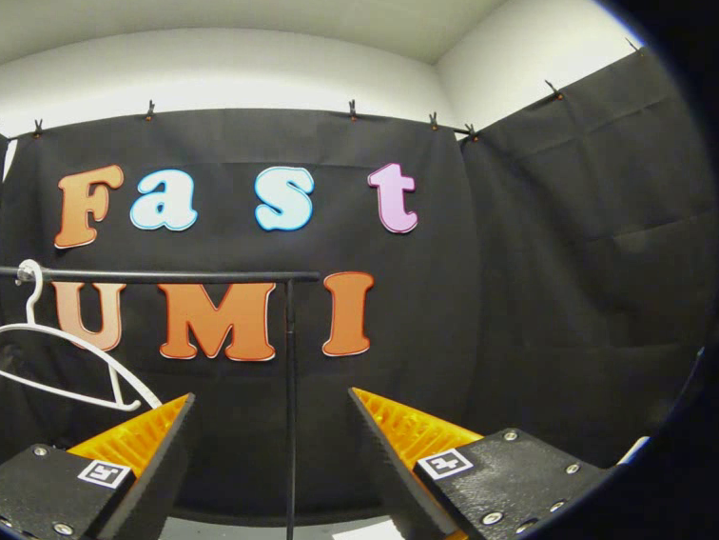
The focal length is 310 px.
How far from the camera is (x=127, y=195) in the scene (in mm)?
824

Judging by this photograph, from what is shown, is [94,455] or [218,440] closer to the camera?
[94,455]

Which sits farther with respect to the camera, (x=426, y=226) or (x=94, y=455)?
(x=426, y=226)

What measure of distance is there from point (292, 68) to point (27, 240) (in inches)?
64.10

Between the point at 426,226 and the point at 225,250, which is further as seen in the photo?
the point at 426,226

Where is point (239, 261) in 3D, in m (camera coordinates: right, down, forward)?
(-0.390, -0.030, 0.936)

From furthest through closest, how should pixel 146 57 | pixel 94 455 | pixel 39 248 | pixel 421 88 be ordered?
pixel 421 88, pixel 146 57, pixel 39 248, pixel 94 455

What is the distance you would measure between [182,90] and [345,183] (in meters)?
0.959

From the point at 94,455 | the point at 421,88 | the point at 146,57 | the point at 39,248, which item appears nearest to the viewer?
the point at 94,455

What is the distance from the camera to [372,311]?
1.077m

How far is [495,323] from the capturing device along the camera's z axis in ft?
3.908

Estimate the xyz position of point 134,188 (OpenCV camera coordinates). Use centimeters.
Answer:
(-78.8, -33.8, 83.4)

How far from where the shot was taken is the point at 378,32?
149.2 cm

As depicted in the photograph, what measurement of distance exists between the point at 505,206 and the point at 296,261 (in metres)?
0.929

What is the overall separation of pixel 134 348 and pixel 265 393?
19.07 inches

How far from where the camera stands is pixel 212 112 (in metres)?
0.965

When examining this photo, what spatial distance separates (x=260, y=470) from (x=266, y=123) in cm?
152.9

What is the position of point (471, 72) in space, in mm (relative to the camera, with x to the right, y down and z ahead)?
(913, -1453, 1594)

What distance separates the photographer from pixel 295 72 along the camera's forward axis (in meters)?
1.282

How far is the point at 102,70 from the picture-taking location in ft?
2.773

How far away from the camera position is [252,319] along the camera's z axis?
0.932 meters

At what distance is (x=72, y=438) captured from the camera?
2.109ft

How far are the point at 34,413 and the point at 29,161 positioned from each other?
4.268ft
